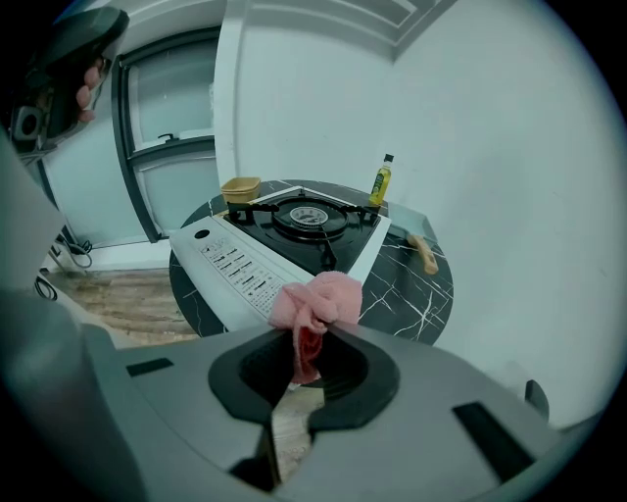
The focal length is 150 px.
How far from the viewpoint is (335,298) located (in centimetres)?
10.4

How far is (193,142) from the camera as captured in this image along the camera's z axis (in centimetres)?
77.9

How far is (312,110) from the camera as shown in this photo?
0.69m

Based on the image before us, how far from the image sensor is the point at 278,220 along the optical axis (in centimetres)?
22.3

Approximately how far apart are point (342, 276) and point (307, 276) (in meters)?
0.05

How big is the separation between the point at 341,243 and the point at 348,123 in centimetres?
98.9

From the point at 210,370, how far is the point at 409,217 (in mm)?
654

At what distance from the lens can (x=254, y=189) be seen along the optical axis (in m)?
0.45

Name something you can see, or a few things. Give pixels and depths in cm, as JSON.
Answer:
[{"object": "cloth", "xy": [318, 300], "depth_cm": 9.5}]

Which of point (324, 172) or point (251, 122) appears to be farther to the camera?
point (324, 172)

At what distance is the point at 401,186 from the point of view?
0.78m

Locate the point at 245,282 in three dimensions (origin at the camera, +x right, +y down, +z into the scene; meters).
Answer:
(-0.065, 0.035, 0.137)

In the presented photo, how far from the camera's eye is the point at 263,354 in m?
0.06

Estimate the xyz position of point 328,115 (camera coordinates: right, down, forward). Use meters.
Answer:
(0.105, -0.803, 0.723)

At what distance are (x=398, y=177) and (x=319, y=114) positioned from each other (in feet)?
2.02

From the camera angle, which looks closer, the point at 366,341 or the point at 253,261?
the point at 366,341

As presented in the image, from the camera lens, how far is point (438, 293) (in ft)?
0.84

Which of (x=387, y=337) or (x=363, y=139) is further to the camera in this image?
(x=363, y=139)
